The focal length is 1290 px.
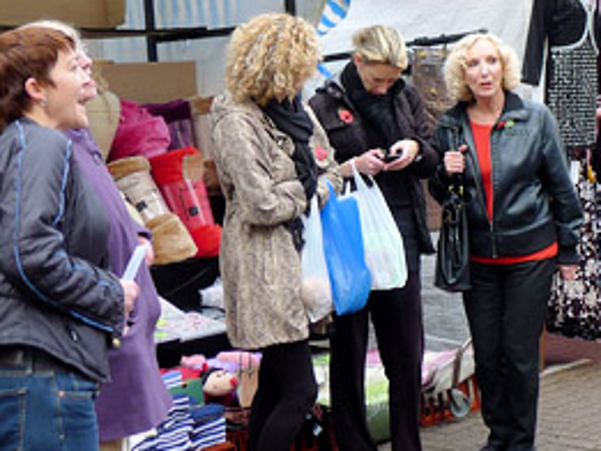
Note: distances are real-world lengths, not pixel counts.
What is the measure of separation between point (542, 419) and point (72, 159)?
4017 millimetres

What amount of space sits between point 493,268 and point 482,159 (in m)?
0.48

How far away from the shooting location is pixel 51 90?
127 inches

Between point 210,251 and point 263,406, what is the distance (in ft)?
5.74

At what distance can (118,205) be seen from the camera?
361 cm

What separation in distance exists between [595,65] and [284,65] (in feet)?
11.2

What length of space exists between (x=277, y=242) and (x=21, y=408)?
184 centimetres

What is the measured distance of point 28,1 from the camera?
6.71 metres

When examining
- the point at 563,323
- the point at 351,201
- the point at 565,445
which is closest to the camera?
the point at 351,201

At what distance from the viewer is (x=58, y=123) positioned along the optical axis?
330cm

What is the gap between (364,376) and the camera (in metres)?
5.80

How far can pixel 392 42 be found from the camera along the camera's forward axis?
538cm

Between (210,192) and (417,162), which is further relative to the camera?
(210,192)

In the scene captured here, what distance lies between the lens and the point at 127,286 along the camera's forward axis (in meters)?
3.34

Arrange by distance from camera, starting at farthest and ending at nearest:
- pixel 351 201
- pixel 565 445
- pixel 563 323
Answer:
1. pixel 563 323
2. pixel 565 445
3. pixel 351 201

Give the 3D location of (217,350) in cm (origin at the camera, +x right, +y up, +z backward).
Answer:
(-42, -63, -655)

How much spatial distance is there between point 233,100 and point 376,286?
94 cm

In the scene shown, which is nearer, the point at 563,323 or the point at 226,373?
the point at 226,373

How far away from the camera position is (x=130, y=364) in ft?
12.3

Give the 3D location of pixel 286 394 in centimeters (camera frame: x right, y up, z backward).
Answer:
(-5, -64, -492)

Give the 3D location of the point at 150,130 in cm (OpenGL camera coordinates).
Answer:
(-77, 49, -669)

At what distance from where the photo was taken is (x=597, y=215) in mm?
7838
